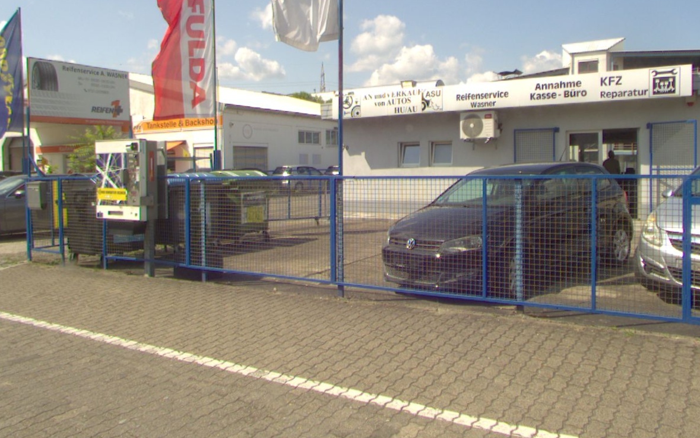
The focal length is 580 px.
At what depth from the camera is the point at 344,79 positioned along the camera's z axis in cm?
624

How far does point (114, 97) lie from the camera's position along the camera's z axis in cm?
1079

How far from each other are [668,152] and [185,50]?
1088 cm

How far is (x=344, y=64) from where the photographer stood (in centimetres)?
621

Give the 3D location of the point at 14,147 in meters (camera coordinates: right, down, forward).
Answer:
(-24.25, -5.03, 42.39)

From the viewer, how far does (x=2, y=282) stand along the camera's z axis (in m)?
7.79

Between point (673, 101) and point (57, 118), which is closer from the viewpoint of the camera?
point (57, 118)

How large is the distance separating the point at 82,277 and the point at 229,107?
902 inches

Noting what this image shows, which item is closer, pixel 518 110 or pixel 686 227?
pixel 686 227

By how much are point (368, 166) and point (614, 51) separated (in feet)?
217

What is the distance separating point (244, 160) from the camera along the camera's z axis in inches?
1236

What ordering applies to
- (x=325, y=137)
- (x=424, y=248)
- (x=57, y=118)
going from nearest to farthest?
(x=424, y=248)
(x=57, y=118)
(x=325, y=137)

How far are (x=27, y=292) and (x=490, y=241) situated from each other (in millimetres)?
5429

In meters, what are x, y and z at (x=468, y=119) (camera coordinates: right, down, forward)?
(3.02, -2.44, 14.63)

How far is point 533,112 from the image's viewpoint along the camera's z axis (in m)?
14.2

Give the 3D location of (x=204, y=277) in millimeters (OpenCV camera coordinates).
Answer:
(-1841, 701, 7484)

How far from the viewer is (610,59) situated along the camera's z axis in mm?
71070

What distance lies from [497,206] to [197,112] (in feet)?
29.9

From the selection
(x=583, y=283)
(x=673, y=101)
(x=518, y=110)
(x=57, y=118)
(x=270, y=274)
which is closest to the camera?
(x=583, y=283)

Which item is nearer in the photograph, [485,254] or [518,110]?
[485,254]

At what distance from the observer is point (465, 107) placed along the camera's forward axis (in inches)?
569

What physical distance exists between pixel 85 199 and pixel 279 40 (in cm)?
433

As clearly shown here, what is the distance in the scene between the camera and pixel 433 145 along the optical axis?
16126 mm
